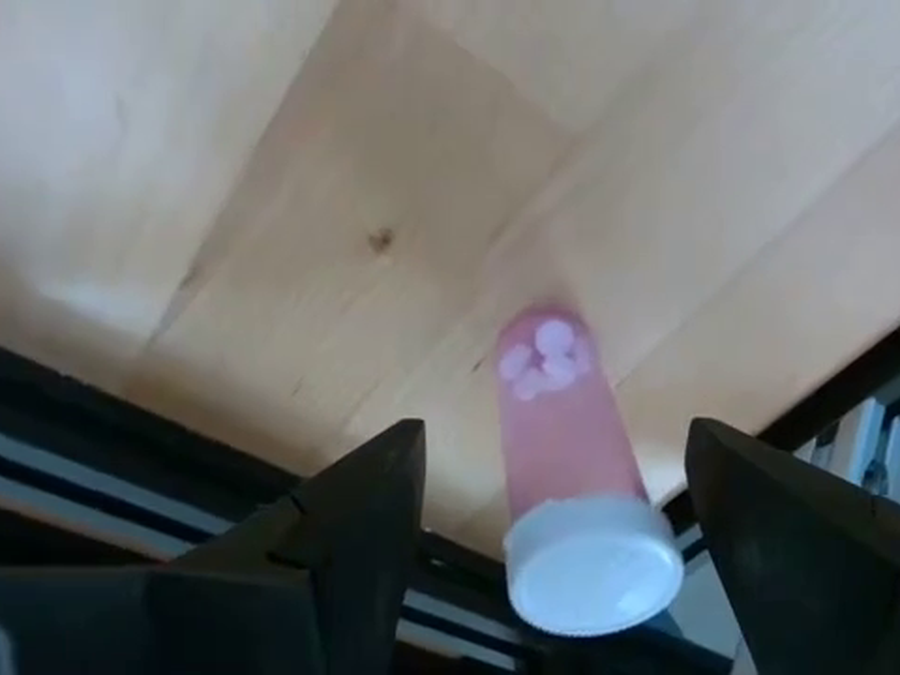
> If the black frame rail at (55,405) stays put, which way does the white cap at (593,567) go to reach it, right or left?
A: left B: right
A
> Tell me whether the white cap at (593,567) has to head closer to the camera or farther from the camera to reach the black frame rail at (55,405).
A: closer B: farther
B
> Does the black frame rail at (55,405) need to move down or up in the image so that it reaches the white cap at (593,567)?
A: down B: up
A
